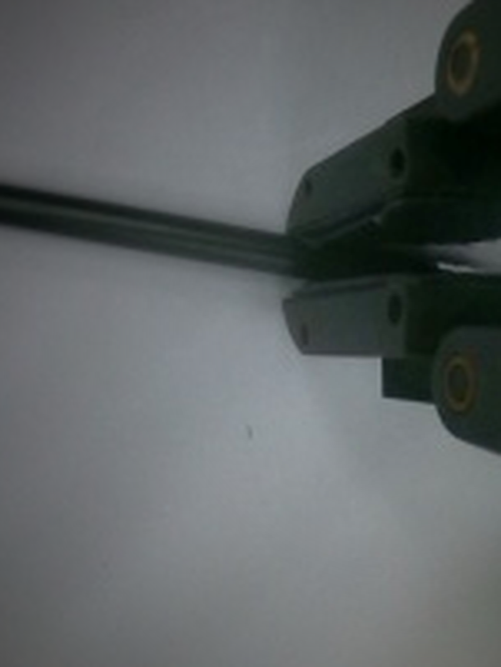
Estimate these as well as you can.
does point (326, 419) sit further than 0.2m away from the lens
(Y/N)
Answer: N
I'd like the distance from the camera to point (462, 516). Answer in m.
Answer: 0.115
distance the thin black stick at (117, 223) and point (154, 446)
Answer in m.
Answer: 0.032
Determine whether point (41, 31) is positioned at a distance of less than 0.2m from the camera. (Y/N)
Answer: Y
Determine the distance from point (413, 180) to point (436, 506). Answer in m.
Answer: 0.064
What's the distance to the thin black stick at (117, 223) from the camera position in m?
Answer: 0.101
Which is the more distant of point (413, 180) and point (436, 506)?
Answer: point (436, 506)
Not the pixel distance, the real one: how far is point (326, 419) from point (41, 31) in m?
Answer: 0.068
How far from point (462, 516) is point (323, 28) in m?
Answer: 0.079
